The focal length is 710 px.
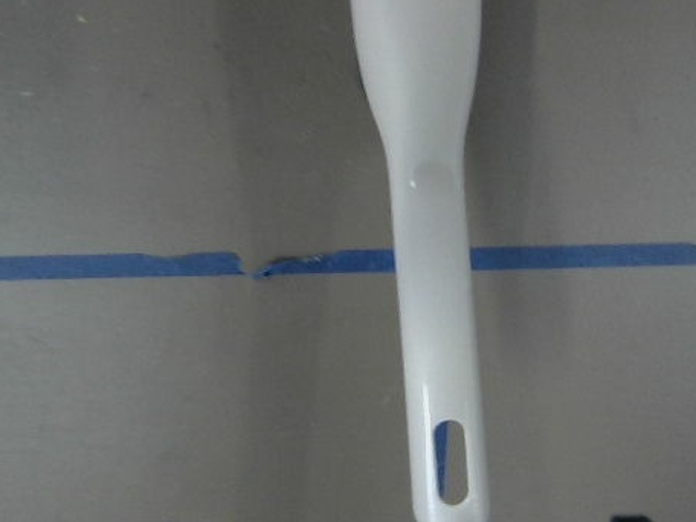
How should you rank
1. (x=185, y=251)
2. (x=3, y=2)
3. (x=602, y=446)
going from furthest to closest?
(x=602, y=446), (x=185, y=251), (x=3, y=2)

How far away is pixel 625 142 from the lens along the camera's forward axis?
27.9 cm

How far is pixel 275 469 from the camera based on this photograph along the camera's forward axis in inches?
12.58

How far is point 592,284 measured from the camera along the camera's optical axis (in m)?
0.299

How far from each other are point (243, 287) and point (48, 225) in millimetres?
79

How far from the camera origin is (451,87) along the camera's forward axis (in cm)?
21.4

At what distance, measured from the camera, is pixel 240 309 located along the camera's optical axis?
0.292 m

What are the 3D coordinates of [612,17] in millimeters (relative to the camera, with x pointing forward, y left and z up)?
(262, -96, 89)

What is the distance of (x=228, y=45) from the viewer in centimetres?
25.7

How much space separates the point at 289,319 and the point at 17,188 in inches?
4.61

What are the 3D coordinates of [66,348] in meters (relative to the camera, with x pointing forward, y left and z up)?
(0.292, 0.117, -0.037)

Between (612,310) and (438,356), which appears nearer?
(438,356)

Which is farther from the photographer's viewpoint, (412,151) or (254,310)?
(254,310)

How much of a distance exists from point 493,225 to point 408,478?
125 millimetres

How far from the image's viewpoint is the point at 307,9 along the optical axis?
0.255m

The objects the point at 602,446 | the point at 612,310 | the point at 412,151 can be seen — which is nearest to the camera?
the point at 412,151

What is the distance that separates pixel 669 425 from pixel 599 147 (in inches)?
5.44

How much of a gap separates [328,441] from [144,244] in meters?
0.120

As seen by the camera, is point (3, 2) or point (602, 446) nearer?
point (3, 2)

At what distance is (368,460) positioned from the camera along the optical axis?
32.2cm

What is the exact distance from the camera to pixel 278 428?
31.3cm

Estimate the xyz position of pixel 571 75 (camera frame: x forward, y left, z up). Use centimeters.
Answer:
(26.8, -8.3, 6.9)

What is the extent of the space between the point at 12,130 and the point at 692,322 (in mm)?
287
